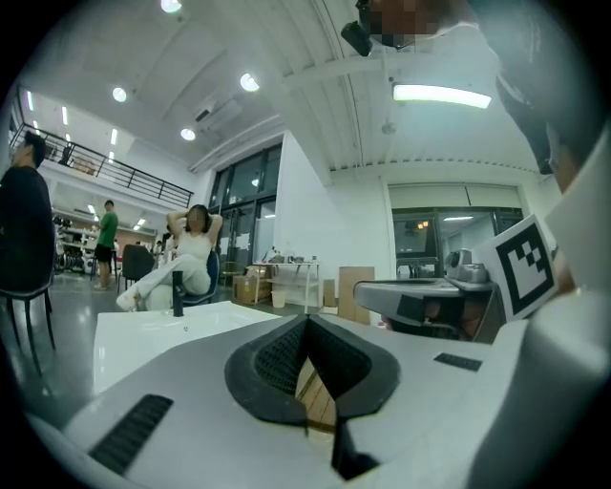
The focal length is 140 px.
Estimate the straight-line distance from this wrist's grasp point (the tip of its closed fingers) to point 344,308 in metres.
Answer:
2.44

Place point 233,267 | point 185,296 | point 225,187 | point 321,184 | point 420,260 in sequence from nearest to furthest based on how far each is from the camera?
point 185,296 → point 420,260 → point 321,184 → point 233,267 → point 225,187

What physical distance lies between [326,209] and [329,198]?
0.794ft

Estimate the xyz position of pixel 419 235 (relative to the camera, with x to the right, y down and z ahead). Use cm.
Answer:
(203.5, -14.2, 221.4)

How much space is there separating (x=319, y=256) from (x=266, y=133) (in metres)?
4.02

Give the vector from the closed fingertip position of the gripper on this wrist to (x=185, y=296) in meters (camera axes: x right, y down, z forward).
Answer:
(-0.871, 0.328, 0.707)

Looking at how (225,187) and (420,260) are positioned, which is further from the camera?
(225,187)

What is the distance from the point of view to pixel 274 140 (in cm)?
375.9

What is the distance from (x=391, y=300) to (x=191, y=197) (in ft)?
22.65

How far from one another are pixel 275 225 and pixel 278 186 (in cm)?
96.6

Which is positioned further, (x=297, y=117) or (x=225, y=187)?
(x=225, y=187)

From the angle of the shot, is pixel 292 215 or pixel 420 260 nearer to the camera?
pixel 420 260

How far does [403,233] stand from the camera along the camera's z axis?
2328 mm

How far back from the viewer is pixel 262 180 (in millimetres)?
3892

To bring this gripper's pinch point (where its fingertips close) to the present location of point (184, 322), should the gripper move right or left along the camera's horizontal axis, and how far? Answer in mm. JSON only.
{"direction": "left", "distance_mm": 450}

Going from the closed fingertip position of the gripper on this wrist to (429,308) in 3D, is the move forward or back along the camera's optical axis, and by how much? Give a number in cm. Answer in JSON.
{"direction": "back", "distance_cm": 2.2}

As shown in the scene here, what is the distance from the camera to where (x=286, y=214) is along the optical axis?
9.848ft

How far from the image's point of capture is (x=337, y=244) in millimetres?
2528

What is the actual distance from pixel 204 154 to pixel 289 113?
548.4 cm

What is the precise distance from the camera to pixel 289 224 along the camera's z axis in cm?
293.7

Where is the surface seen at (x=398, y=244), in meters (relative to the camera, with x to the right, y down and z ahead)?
(1.644, 0.013, 2.330)

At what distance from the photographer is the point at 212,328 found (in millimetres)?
411

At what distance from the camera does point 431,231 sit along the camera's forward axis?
212.9 cm

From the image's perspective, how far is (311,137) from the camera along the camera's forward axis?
1675mm

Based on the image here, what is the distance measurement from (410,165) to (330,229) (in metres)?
1.95

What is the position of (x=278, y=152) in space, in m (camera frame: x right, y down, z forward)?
(-0.872, -2.799, 3.961)

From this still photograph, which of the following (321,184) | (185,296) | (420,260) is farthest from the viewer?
(321,184)
